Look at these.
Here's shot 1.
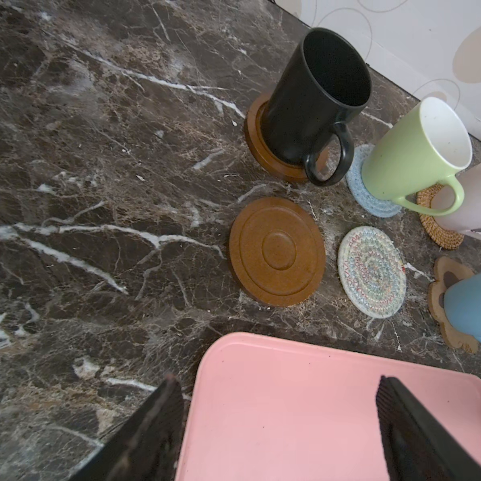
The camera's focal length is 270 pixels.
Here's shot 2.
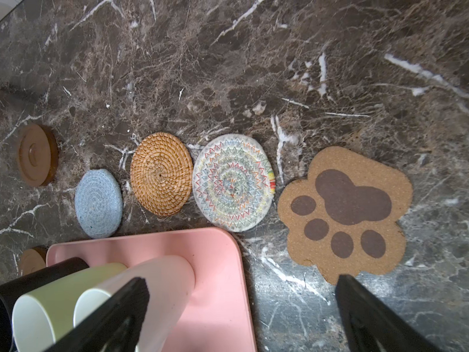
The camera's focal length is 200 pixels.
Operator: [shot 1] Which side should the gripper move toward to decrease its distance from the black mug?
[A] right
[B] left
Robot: [A] right
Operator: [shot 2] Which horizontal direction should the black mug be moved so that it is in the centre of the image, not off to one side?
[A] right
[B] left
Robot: [A] right
